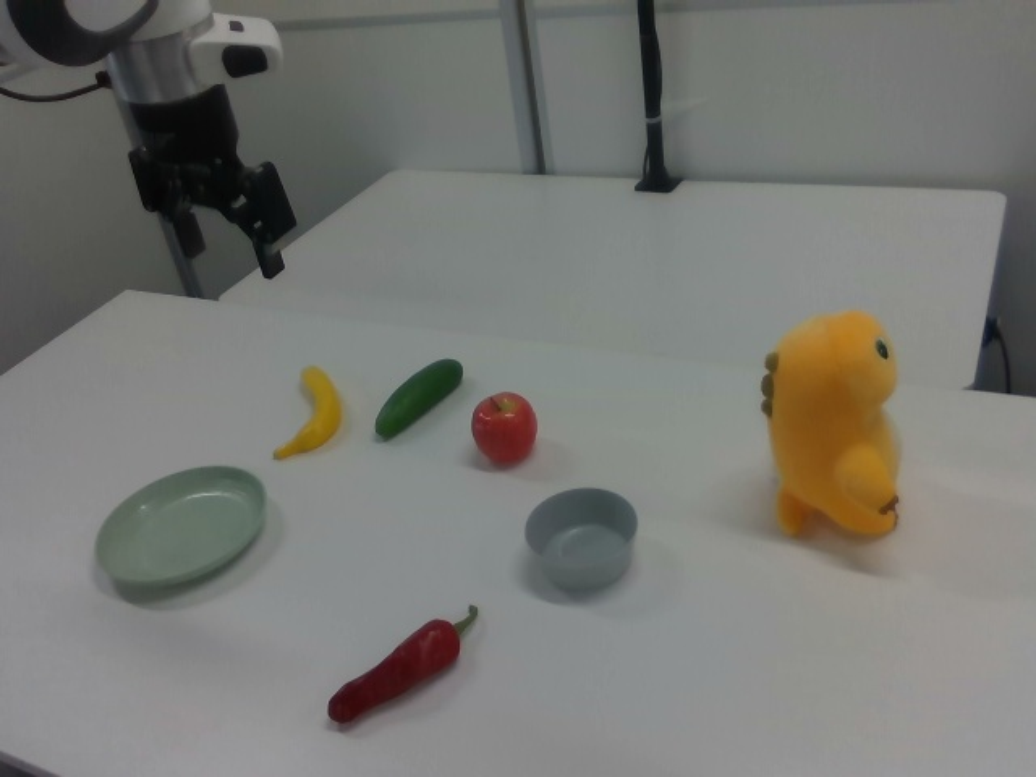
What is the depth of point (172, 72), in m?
0.725
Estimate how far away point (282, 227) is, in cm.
81.4
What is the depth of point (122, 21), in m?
0.647
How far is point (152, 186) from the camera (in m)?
0.853
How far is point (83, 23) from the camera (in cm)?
62.4
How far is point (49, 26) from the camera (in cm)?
61.4
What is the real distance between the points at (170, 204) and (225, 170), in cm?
8.2
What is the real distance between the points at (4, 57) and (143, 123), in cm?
12.4
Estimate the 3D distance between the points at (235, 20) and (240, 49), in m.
0.046
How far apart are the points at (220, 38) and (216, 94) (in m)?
0.051
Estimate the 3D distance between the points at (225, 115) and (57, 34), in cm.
17.0
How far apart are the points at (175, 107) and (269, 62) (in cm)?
8.1
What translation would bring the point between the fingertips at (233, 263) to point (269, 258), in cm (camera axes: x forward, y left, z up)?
-4.0, -4.2, -0.1
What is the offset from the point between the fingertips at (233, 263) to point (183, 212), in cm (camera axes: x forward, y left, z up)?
-0.7, 4.2, 4.4
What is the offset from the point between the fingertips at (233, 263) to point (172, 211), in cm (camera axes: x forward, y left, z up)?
-2.4, 4.7, 4.2
